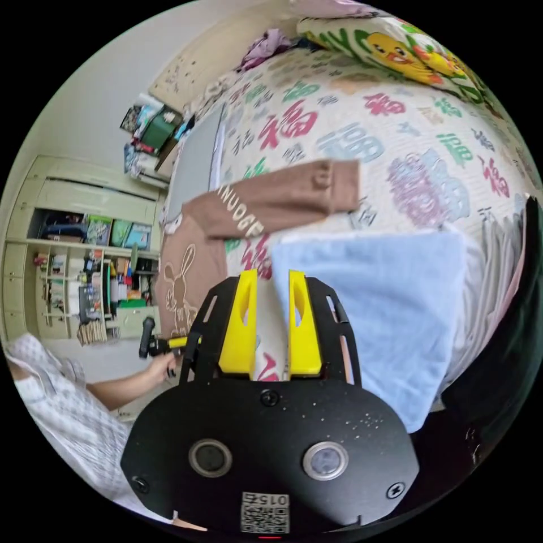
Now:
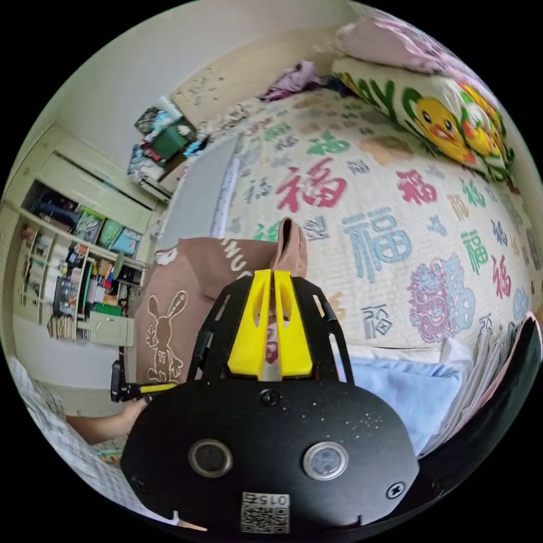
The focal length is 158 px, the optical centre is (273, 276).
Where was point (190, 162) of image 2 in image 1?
[181, 142]
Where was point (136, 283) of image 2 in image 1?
[155, 271]
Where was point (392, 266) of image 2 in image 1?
[366, 165]
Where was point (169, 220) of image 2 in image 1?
[171, 197]
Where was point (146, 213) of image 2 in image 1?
[151, 205]
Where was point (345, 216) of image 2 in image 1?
[319, 137]
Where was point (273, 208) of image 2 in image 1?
[257, 150]
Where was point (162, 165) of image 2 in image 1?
[155, 155]
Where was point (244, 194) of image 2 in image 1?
[232, 150]
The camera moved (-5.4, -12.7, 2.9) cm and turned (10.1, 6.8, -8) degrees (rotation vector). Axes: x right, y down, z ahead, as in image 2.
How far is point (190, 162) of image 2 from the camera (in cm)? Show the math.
Same point in image 1: (181, 142)
Lens distortion: too large to triangulate
Depth ≈ 100.1 cm
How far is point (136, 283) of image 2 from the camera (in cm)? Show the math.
Same point in image 1: (155, 271)
Lens distortion: too large to triangulate
Depth ≈ 174.6 cm
